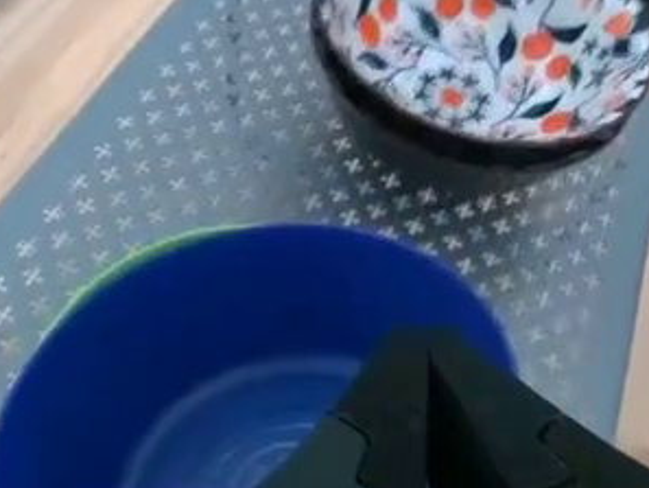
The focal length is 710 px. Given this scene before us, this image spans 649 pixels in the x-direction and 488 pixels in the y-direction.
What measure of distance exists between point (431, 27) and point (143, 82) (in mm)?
121

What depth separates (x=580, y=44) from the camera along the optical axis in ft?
0.883

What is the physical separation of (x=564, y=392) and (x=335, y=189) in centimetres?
11.4

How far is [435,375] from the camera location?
8.6 centimetres

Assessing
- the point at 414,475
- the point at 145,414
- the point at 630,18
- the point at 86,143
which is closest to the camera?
the point at 414,475

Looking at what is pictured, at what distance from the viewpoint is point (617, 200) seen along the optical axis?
0.964 feet

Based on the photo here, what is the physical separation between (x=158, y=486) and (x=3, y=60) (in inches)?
15.72

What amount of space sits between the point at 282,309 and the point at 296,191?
8.3 cm

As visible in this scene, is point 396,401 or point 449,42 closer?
point 396,401

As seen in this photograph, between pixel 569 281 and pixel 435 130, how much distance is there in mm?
97

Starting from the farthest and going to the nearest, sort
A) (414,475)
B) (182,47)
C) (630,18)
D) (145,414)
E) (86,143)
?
(182,47)
(86,143)
(630,18)
(145,414)
(414,475)

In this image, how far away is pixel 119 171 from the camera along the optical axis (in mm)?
269

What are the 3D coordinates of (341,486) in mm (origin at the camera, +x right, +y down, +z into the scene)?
(2, 21, 61)

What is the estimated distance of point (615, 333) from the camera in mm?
259

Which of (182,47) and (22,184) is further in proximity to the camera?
(182,47)

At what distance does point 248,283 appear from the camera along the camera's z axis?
0.198m

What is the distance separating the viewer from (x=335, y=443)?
0.069 m

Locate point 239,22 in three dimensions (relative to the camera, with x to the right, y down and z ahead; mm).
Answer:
(-38, -99, 319)

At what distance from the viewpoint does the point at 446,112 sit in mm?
275

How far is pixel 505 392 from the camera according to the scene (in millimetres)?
80

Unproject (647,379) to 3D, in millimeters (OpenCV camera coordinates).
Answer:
(199, 83, 423)

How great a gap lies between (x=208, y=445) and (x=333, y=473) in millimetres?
136
